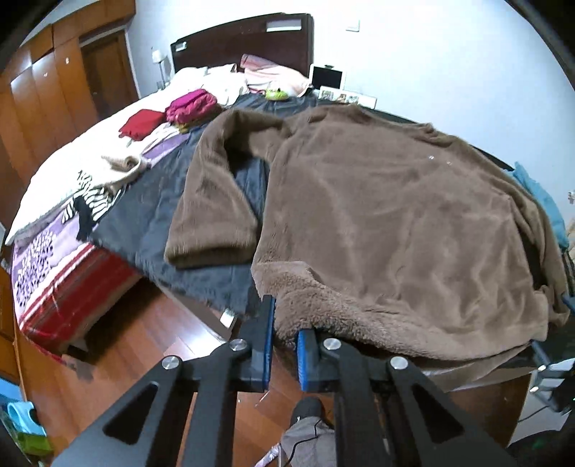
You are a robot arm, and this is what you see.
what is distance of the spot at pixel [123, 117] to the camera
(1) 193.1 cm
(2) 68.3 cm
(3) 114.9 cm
(3)
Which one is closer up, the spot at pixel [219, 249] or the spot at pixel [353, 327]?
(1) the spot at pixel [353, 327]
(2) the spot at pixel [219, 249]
(1)
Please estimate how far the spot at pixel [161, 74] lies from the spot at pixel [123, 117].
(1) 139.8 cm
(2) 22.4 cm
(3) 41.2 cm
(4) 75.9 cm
(1)
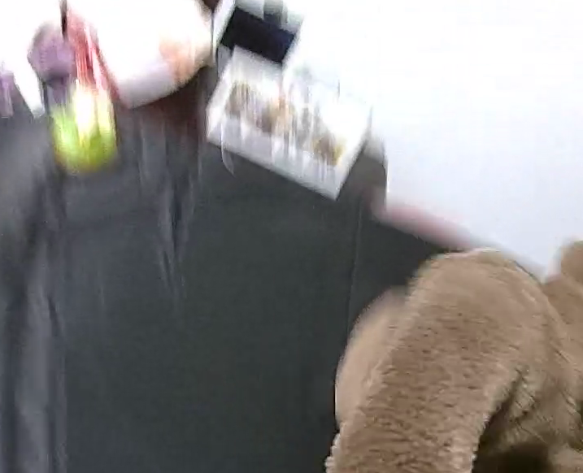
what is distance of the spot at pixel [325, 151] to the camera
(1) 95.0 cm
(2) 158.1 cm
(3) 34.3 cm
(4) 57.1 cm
(1)
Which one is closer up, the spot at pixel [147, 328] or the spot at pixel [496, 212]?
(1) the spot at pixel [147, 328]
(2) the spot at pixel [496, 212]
(1)
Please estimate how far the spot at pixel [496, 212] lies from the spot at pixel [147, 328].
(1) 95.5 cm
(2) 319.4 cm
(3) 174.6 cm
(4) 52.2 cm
(1)
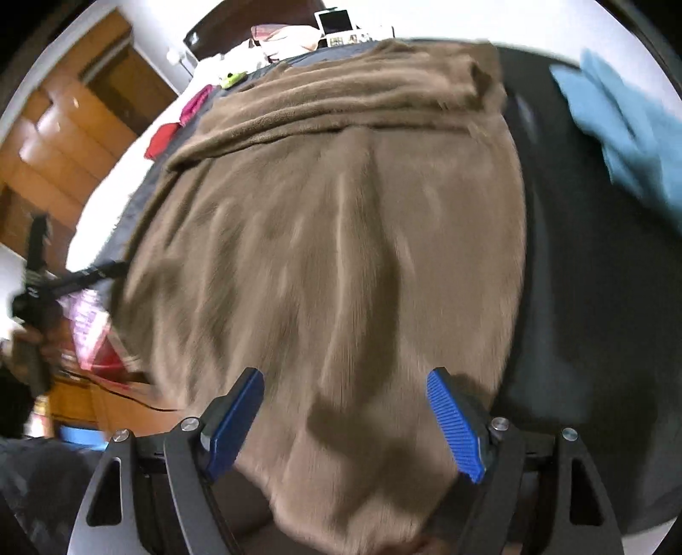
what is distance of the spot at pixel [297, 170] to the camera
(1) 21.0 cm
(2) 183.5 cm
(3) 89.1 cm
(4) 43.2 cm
(1)
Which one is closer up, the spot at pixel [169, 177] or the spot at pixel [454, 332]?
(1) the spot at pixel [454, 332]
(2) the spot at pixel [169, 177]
(1)
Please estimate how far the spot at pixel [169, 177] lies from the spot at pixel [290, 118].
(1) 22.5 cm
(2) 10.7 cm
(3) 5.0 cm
(1)
